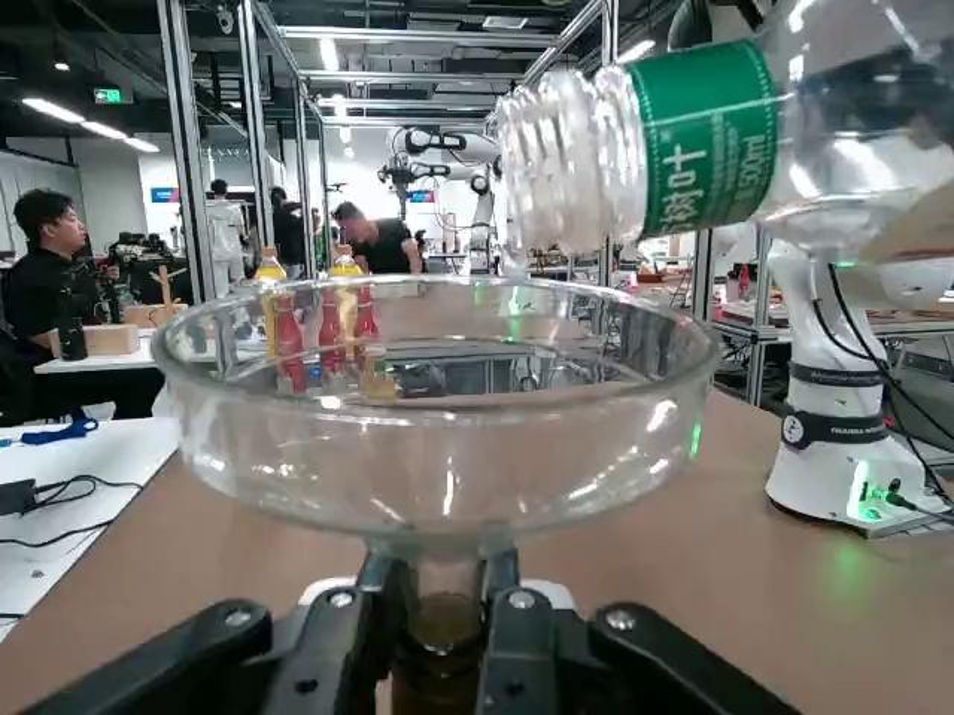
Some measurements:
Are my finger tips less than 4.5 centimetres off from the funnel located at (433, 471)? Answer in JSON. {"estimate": false}
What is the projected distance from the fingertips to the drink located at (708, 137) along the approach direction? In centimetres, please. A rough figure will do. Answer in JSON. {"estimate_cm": 5}
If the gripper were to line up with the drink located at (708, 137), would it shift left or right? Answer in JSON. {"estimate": "right"}
